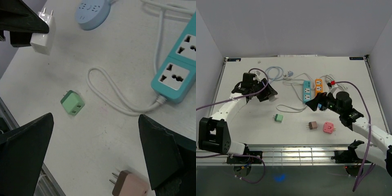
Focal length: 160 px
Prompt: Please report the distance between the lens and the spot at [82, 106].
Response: About 14.6 inches

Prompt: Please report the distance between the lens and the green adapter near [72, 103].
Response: About 14.1 inches

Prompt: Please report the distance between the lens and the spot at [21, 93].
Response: About 21.5 inches

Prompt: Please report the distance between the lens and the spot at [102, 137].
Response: About 12.6 inches

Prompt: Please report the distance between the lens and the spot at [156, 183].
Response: About 4.0 inches

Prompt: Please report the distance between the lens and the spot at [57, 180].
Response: About 13.7 inches

